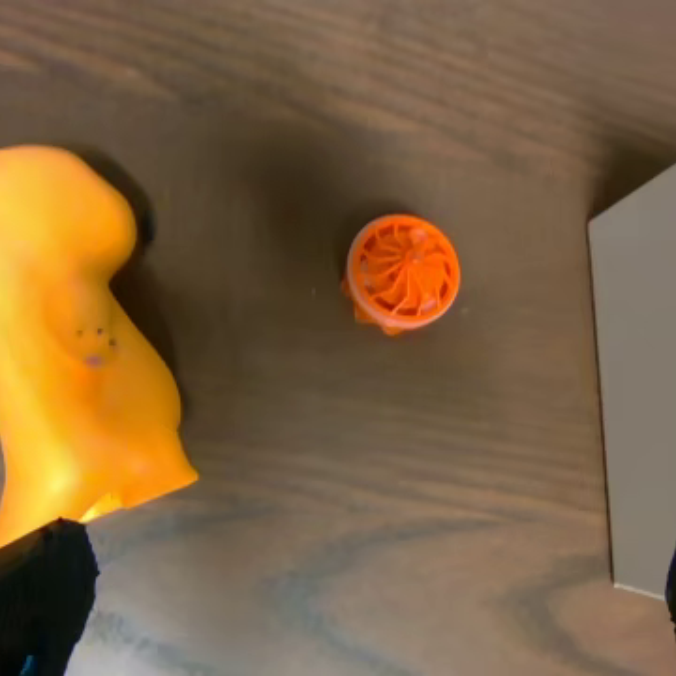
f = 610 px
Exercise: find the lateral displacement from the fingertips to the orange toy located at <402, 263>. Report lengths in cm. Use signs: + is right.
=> 1.3
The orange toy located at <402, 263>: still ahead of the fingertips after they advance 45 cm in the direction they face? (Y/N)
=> N
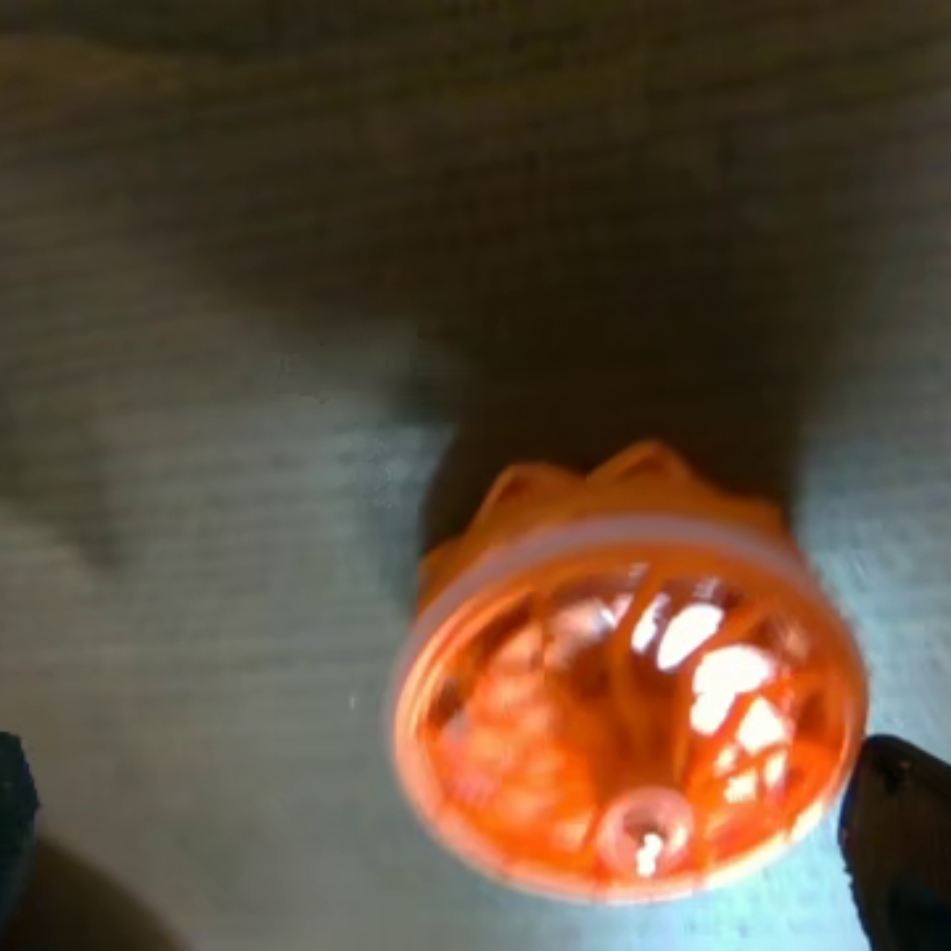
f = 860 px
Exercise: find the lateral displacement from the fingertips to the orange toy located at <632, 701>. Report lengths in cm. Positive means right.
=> 2.2
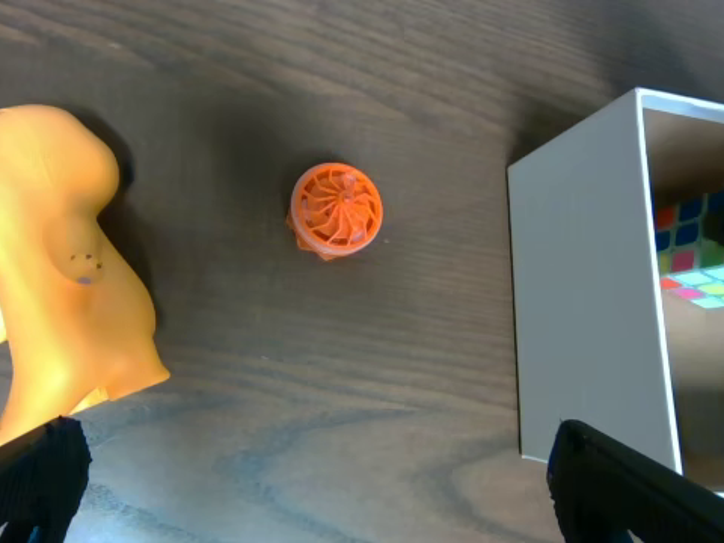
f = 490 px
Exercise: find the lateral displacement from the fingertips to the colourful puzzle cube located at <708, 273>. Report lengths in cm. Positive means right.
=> 24.4
